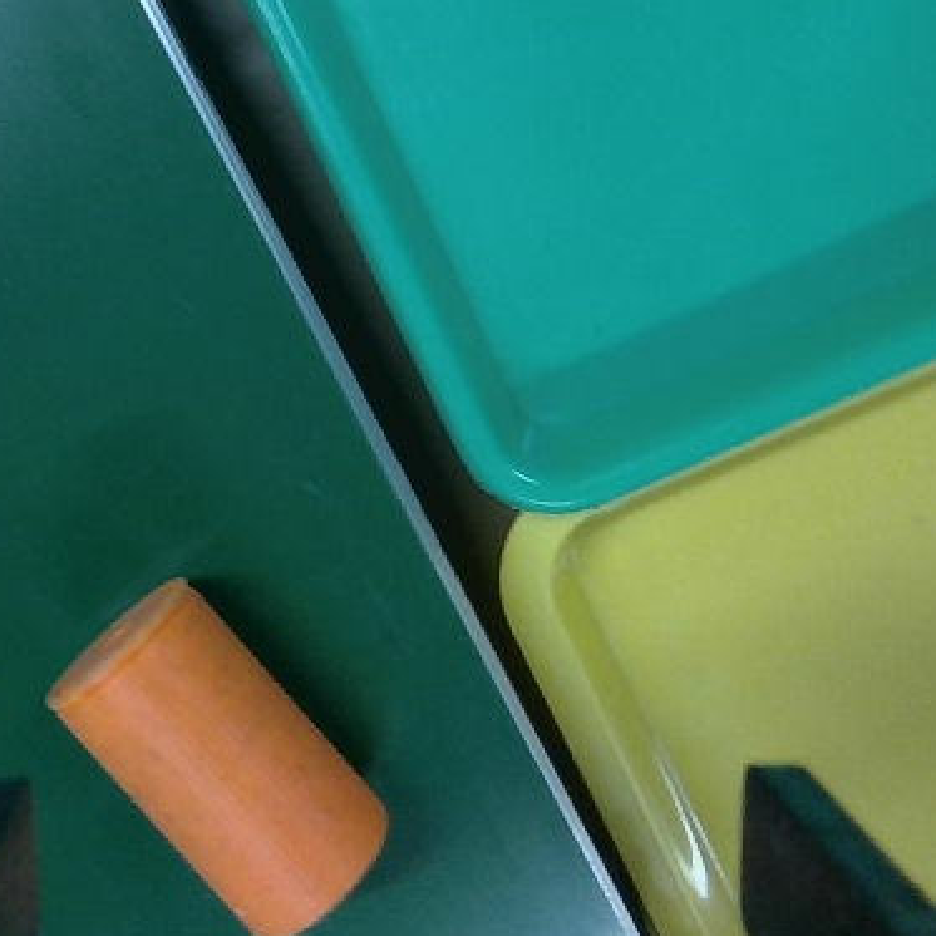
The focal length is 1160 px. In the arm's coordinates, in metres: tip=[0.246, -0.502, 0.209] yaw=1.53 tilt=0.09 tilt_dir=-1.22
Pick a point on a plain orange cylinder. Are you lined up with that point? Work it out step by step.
Plain orange cylinder: at (169, 698)
Where the gripper would land: (385, 535)
Gap right in the image: about -0.052 m
Gap up in the image: about -0.031 m
Image right, in the arm's axes = (cos(yaw), sin(yaw)) = (cos(1.53), sin(1.53)) = (0.041, 0.999)
Image up, in the arm's axes = (-sin(yaw), cos(yaw)) = (-0.999, 0.041)
Move = gap right * image right + gap up * image up = -0.052 * (0.041, 0.999) + (-0.031) * (-0.999, 0.041) = (0.029, -0.053) m
Goal = tip + move = (0.246, -0.502) + (0.029, -0.053) = (0.275, -0.555) m
Length of the move = sqrt(0.029^2 + (-0.053)^2) = 0.060 m
Lined up (within 0.02 m)? 0.060 >= 0.02, so no
